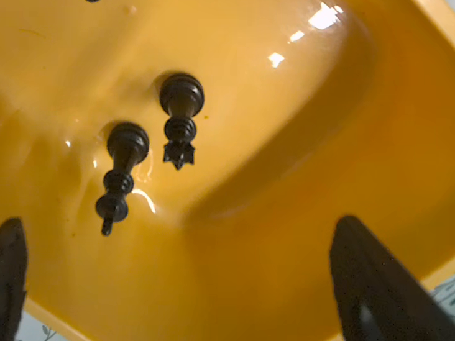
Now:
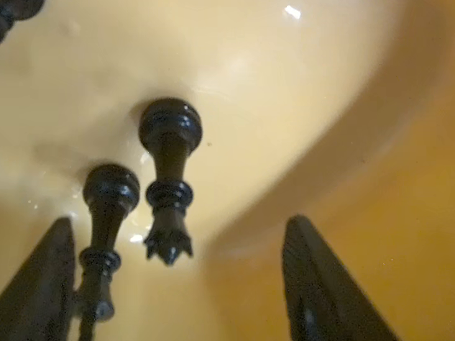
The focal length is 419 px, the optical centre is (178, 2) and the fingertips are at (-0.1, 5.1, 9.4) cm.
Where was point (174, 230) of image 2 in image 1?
[184, 143]
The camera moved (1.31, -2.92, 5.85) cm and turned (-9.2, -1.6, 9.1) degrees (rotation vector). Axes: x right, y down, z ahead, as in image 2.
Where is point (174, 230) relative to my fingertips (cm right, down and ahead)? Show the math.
Match in image 1: (184, 143)
Lens distortion: small
With the camera's turn undone = (184, 143) rotated by (9.2, 1.6, -9.1) degrees = (211, 68)
Shift in y = 68 − 230 = -162 px
Pixels from centre = 68 − 2 = 66 px
Depth = (focal length × move down − pixels from centre × move ahead) / shift = (419 × (-2.92) − 66 × 5.85) / (-162) = (-1223.48 − 386.1) / (-162) = -1609.58 / (-162) = 9.9 cm
Right of the camera ≈ -0.1 cm
Down from the camera ≈ 5.1 cm
Offset = (right, down, depth) − fingertips = (-0.1, 5.1, 9.9) − (-0.1, 5.1, 9.4) = (0.0, 0.0, 0.5) cm
Between the fingers? yes
